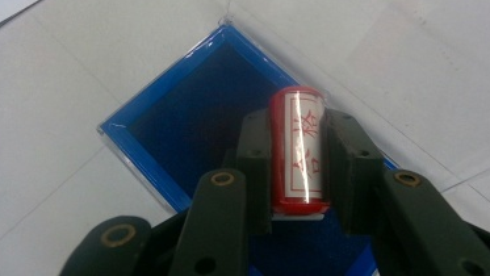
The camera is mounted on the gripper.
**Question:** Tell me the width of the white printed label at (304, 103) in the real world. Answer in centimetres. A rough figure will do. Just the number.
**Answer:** 1

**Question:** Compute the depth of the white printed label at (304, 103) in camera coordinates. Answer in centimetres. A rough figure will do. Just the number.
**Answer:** 10

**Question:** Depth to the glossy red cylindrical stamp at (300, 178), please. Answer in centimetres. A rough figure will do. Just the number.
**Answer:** 9

